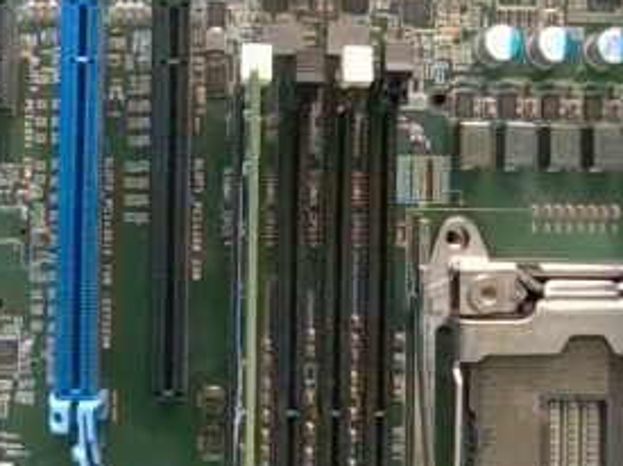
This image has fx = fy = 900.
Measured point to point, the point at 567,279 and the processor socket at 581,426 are 1.4 inches apart.
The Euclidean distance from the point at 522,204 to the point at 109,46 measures 4.1 inches.
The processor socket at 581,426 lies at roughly 8.7 inches from the camera.
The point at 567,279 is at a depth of 8.6 inches.
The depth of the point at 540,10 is 8.6 inches.
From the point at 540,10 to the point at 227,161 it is 3.3 inches.
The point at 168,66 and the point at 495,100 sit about 3.1 inches from each other.
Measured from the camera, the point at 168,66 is 7.9 inches away.
